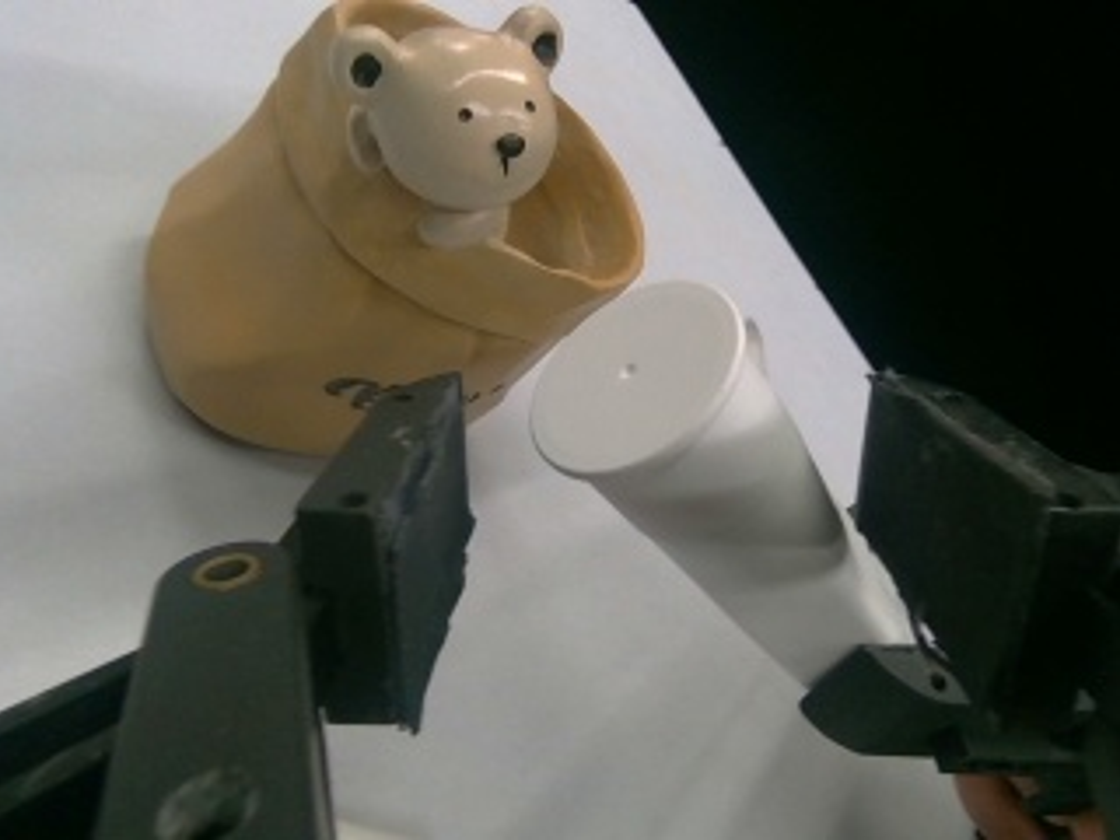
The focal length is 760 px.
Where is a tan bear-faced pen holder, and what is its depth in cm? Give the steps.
Location: (316, 302)
Edge pixels: (267, 99), (517, 378)
Apparent size = √((517 - 267)² + (378 - 99)²) = 375 px
Real size ≈ 7.1 cm
Depth = focal length × real size / apparent size = 760 × 7.1 / 375 = 14.4 cm
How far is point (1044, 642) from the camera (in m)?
0.072
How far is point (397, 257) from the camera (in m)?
0.126
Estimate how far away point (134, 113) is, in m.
0.188
